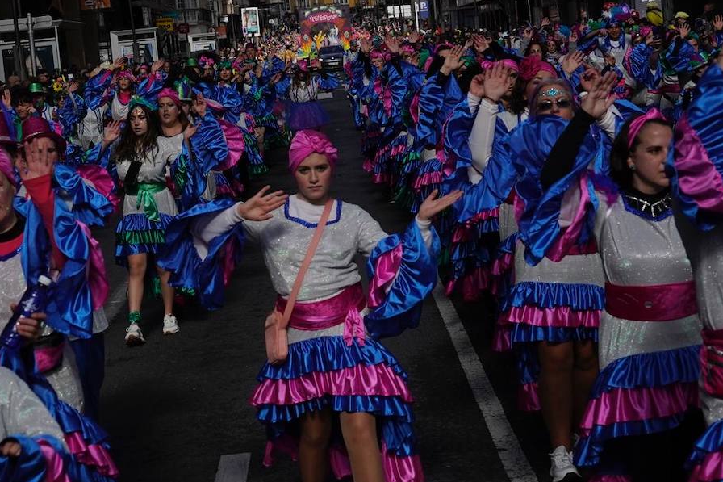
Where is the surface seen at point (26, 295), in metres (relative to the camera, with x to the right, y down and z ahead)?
(-1.23, 0.20, 5.07)

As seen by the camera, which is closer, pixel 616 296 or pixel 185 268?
pixel 616 296

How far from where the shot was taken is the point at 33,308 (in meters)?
5.01

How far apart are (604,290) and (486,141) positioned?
8.18 feet

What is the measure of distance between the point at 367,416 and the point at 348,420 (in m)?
0.08

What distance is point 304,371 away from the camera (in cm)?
568

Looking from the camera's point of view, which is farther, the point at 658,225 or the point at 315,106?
the point at 315,106

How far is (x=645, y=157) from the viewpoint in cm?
500

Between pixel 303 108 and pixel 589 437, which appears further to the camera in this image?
pixel 303 108

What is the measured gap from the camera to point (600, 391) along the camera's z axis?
17.1ft

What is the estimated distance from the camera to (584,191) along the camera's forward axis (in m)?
5.34

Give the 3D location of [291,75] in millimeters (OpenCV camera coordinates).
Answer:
(-1568, -3720, 31357)

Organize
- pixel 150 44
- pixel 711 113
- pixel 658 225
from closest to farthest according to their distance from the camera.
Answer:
1. pixel 711 113
2. pixel 658 225
3. pixel 150 44

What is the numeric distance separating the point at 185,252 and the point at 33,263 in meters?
1.01

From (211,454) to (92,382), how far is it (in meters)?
1.54

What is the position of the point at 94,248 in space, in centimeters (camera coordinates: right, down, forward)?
(-106, 3, 549)

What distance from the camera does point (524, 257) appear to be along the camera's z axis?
576 centimetres

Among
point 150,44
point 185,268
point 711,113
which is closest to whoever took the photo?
point 711,113

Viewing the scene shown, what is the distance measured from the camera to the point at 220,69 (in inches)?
1064

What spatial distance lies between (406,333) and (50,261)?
5.19 m

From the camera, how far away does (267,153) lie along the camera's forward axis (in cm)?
2953

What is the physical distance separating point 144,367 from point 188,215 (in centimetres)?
382

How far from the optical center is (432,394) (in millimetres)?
8405
